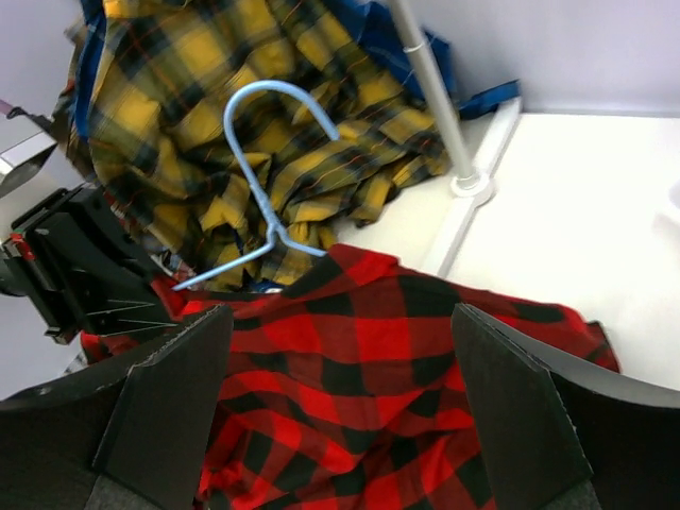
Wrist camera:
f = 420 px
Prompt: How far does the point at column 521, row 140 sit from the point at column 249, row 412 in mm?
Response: It comes to 558 mm.

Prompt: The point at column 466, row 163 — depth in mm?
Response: The camera is 576 mm from the point at column 466, row 163.

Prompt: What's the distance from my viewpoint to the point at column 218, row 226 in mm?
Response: The point at column 218, row 226 sits about 664 mm away.

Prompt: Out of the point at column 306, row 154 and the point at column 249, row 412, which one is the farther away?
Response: That's the point at column 306, row 154.

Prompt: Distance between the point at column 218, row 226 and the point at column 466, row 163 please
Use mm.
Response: The distance is about 390 mm.

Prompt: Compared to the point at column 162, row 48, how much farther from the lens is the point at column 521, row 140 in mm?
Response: 121 mm behind.

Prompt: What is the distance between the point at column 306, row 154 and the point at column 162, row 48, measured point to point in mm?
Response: It's about 272 mm.

